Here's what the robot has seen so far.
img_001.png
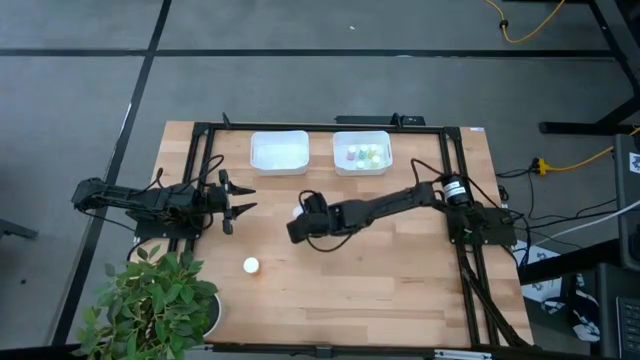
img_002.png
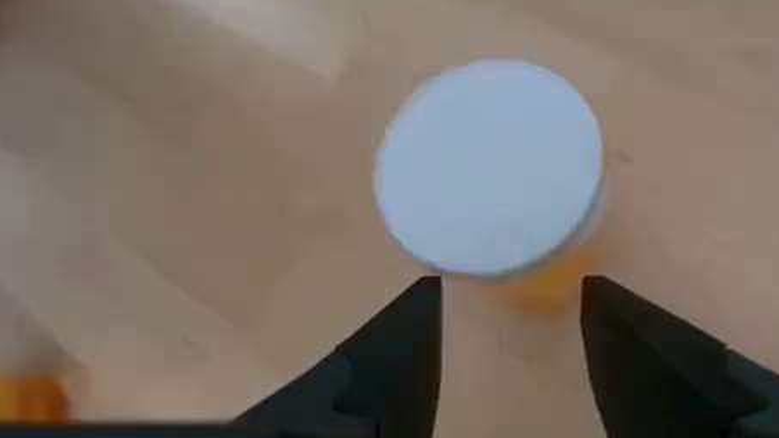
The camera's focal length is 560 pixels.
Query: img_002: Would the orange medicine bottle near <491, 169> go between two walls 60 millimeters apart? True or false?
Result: true
